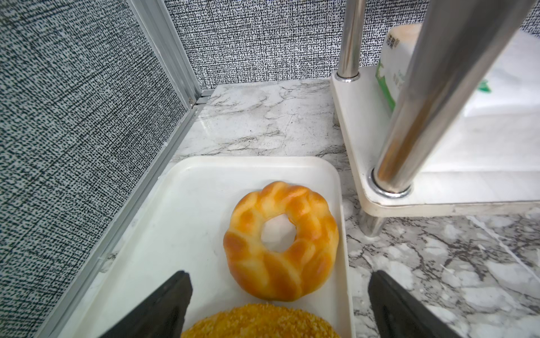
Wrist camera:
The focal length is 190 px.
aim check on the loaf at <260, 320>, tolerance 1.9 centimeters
No.

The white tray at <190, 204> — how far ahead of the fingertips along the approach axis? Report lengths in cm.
12.3

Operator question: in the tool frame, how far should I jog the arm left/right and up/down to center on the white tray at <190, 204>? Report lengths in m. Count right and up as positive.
(-0.102, -0.047)

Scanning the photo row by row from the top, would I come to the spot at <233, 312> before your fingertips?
No.

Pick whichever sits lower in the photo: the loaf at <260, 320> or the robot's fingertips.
The loaf at <260, 320>.

